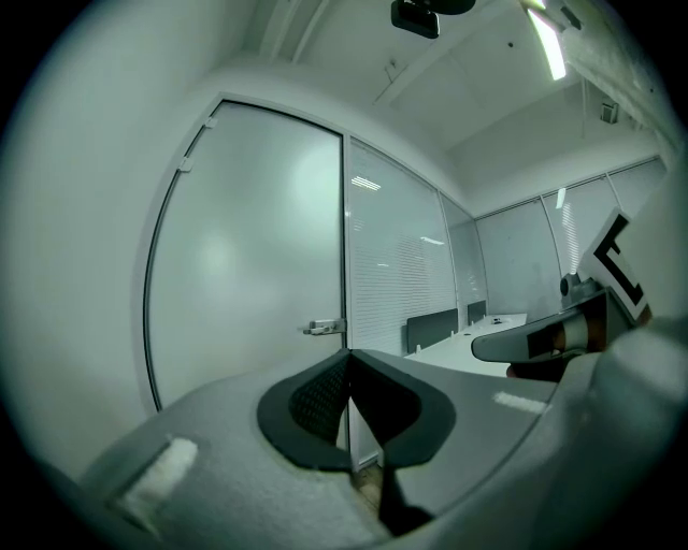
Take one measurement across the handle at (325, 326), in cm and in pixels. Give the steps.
True size ≈ 18.4 cm
Opposite edges: (305, 329), (345, 325)
Apparent size = √((345 − 305)² + (329 − 325)²) = 40 px
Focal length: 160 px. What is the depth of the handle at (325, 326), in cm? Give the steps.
Depth = focal length × true size ÷ apparent size = 160 × 18.4 ÷ 40 = 73.6 cm
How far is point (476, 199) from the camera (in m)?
2.117
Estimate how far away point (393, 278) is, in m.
0.973
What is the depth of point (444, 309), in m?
1.235
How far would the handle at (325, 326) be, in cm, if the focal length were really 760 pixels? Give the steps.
Depth = focal length × true size ÷ apparent size = 760 × 18.4 ÷ 40 = 349.6 cm
